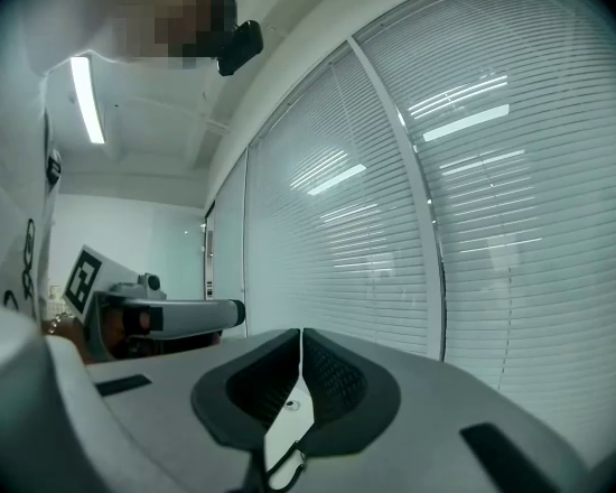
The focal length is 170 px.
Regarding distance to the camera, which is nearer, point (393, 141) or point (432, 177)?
point (432, 177)

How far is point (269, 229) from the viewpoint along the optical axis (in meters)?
0.96

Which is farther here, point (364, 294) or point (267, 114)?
point (267, 114)

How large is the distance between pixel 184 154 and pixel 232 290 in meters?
3.25

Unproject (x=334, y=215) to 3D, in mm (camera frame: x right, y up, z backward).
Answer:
(98, 115, -618)

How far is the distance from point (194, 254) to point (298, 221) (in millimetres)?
2854

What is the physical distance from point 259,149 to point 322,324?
1290 mm

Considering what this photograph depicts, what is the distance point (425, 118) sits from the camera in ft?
1.21

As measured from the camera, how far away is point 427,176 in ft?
1.23

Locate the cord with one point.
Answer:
(286, 474)

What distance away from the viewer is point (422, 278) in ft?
1.24

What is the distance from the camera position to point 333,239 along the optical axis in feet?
2.02

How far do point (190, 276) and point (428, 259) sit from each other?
3.34 metres

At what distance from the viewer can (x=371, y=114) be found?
1.666 feet

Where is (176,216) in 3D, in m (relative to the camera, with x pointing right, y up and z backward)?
(-2.431, 0.561, -2.653)

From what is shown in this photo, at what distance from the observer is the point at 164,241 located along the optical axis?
2.44m

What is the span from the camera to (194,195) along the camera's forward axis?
2958 mm

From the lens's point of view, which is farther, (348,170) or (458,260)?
(348,170)
